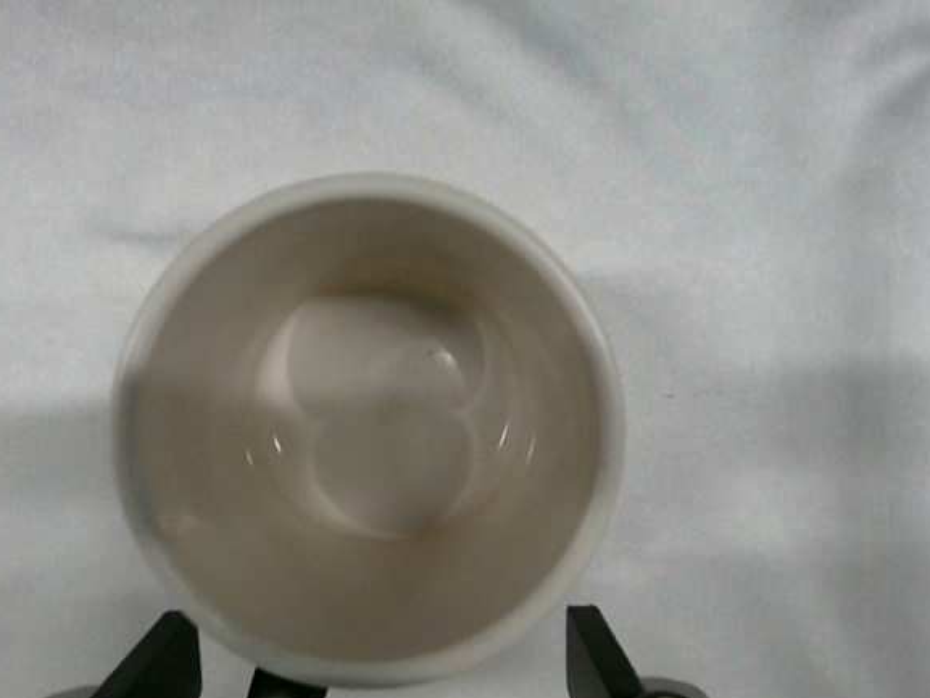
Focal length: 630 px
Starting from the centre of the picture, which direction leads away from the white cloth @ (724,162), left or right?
Left.
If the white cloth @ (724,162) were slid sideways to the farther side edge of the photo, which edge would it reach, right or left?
Left.
